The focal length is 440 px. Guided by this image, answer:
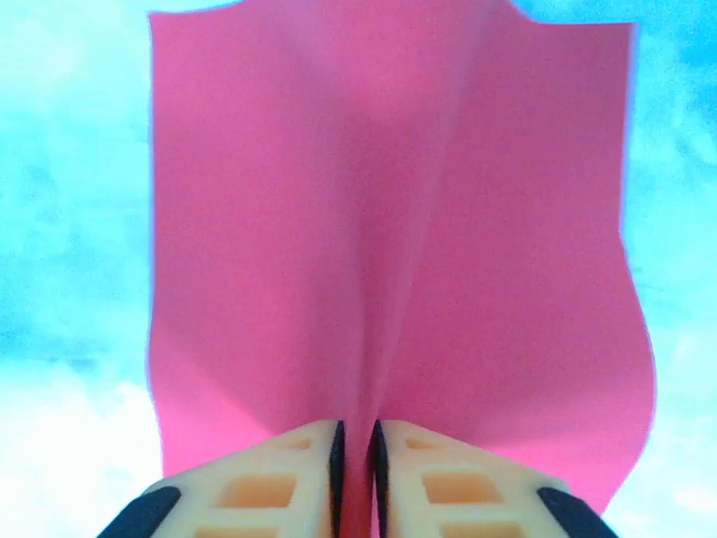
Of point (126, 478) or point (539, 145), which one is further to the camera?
point (126, 478)

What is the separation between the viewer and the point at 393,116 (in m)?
0.122

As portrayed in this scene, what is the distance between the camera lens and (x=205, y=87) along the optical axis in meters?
0.125

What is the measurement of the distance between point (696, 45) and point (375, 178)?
0.091 meters

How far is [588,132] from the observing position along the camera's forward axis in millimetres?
119

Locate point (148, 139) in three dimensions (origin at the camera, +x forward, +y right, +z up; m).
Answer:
(0.129, -0.062, 0.038)

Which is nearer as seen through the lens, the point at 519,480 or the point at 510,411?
the point at 519,480

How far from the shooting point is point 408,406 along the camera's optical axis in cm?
13.1

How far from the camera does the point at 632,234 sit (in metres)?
0.124

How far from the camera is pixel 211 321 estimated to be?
0.134 meters

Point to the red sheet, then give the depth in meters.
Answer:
(392, 224), 0.126 meters

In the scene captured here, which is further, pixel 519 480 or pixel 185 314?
pixel 185 314

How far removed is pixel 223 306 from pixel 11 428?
8.6cm

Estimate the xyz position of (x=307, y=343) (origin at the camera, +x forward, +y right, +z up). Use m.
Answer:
(0.132, -0.015, -0.022)

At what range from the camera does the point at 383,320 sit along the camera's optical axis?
129 mm

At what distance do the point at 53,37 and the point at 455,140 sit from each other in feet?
0.389

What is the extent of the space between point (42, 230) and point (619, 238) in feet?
0.560

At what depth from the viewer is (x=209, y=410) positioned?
0.137m
